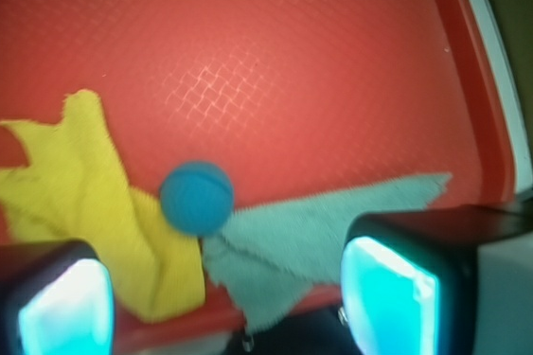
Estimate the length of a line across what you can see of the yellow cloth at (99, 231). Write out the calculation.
Real size ≈ 14.7 cm
Endpoints: (23, 120), (160, 320)
Apparent size = √((160 - 23)² + (320 - 120)²) = 242 px
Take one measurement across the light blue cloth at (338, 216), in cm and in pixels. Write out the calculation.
Real size ≈ 13.9 cm
Endpoints: (224, 286), (402, 177)
Apparent size = √((402 - 224)² + (286 - 177)²) = 209 px
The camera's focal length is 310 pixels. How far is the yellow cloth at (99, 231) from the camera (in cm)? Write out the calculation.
Depth = focal length · real size / apparent size = 310 · 14.7 / 242 = 18.8 cm
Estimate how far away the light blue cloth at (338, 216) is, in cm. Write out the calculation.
Depth = focal length · real size / apparent size = 310 · 13.9 / 209 = 20.6 cm
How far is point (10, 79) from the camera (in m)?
0.20
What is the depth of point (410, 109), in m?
0.22
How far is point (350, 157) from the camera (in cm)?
21.5
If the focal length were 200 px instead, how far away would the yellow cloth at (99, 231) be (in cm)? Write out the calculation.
Depth = focal length · real size / apparent size = 200 · 14.7 / 242 = 12.1 cm
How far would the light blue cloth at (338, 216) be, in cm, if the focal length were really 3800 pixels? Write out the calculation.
Depth = focal length · real size / apparent size = 3800 · 13.9 / 209 = 252.7 cm
